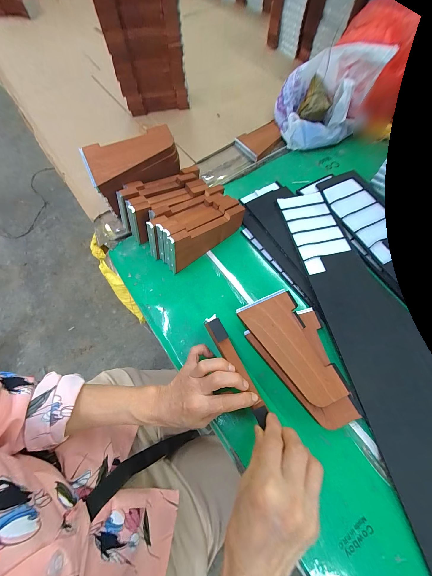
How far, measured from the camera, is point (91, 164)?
0.351 metres

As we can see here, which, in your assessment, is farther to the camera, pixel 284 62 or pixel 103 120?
pixel 103 120

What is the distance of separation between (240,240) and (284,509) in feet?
1.191

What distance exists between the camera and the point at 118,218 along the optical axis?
17.80 inches

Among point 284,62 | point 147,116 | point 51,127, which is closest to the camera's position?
point 147,116

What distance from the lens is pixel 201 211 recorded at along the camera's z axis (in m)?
0.388

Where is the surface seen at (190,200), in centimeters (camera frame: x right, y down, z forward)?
(-4.5, -15.7, 39.8)

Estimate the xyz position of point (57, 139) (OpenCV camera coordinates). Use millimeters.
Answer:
(-764, -718, 1065)

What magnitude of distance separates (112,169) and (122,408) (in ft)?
1.165

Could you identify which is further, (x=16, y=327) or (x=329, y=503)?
(x=16, y=327)

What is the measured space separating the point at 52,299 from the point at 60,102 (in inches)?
34.66

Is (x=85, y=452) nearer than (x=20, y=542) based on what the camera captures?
No

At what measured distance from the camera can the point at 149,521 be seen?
305mm

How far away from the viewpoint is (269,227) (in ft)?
1.346

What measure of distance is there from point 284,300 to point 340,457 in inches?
8.35

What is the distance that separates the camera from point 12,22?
0.863 m

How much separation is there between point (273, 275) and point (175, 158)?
0.278 m

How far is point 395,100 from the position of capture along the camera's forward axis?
0.476 m

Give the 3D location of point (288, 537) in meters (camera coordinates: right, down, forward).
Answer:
(0.054, 0.187, 0.165)

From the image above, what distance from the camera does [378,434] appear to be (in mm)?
285

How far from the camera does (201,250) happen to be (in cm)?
39.1

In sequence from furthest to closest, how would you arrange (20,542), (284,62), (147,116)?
(284,62) > (147,116) > (20,542)

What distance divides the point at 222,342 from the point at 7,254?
153.3cm
